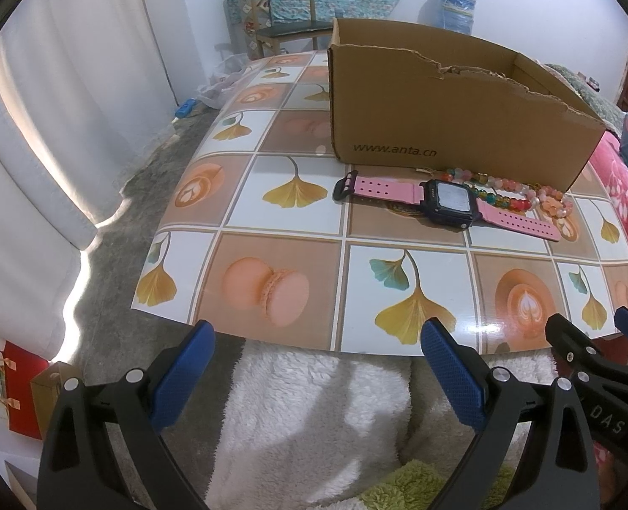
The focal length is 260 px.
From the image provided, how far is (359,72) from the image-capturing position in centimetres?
15.5

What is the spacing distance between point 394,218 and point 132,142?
1.417 metres

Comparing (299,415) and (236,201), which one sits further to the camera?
(236,201)

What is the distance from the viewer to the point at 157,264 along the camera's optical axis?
20.5cm

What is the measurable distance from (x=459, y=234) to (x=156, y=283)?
0.266m

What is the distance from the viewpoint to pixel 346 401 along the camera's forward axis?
151 millimetres

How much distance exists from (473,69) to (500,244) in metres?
0.151

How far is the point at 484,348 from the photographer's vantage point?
146 mm

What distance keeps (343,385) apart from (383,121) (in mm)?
205

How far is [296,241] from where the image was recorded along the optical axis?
0.205 metres

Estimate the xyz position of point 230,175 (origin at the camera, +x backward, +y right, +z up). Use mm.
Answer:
(-255, -89, 83)

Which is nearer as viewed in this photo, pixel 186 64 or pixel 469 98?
pixel 469 98

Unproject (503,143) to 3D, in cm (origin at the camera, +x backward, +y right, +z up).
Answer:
(-18.1, 18.0, 10.6)

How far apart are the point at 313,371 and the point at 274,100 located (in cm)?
36.7

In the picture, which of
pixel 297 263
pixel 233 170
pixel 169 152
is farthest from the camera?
pixel 169 152

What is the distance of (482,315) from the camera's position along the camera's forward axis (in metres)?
0.160

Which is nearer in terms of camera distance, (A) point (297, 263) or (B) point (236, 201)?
(A) point (297, 263)

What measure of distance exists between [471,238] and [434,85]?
0.132 meters

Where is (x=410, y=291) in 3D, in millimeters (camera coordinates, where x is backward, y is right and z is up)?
(-176, 69, -27)

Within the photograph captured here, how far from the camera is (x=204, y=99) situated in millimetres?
1189

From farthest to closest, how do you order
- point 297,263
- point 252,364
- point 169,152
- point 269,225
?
point 169,152 → point 269,225 → point 297,263 → point 252,364

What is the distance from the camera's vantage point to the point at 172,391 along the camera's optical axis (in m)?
0.069

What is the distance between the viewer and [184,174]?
268 mm
